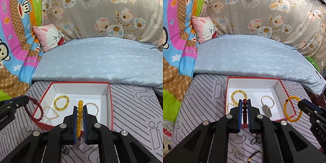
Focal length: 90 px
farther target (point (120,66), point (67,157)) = point (120,66)
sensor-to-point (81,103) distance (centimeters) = 13
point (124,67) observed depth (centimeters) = 44
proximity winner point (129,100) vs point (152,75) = point (129,100)
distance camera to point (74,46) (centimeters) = 84
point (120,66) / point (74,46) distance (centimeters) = 55
